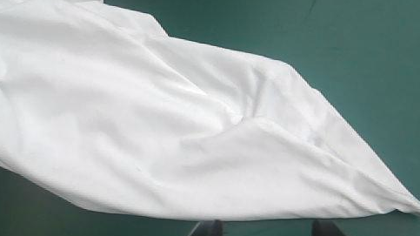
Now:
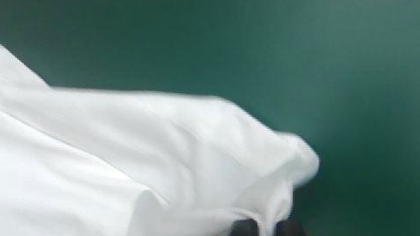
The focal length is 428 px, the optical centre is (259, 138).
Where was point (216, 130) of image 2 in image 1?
[280, 76]
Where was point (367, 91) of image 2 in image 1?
[365, 68]
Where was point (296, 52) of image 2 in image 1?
[329, 43]
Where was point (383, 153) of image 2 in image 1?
[370, 102]
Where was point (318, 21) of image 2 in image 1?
[344, 29]
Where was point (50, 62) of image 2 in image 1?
[177, 28]
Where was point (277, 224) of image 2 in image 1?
on the gripper
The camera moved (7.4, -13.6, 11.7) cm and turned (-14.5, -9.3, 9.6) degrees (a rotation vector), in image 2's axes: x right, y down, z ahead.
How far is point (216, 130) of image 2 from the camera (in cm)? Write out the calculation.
Same point in image 1: (280, 76)
Lens distortion: small
With the camera's turn undone = (280, 76) rotated by (14.5, 9.3, -9.6) degrees = (334, -53)
Disparity in y = -53 − 130 = -183 px
Pixels from centre = -53 − 138 = -191 px
Depth = (focal length × move down − pixels from centre × move ahead) ÷ disparity = (428 × (-13.6) − (-191) × 11.7) ÷ (-183) = (-5820.8 − (-2234.7)) ÷ (-183) = -3586.1 ÷ (-183) = 19.6 cm
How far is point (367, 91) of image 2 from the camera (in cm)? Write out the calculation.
Same point in image 1: (365, 68)
Lens distortion: small
With the camera's turn undone = (365, 68) rotated by (14.5, 9.3, -9.6) degrees = (430, -84)
Disparity in y = -84 − 91 = -175 px
Pixels from centre = -84 − 138 = -222 px
Depth = (focal length × move down − pixels from centre × move ahead) ÷ disparity = (428 × (-13.6) − (-222) × 11.7) ÷ (-175) = (-5820.8 − (-2597.4)) ÷ (-175) = -3223.4 ÷ (-175) = 18.4 cm
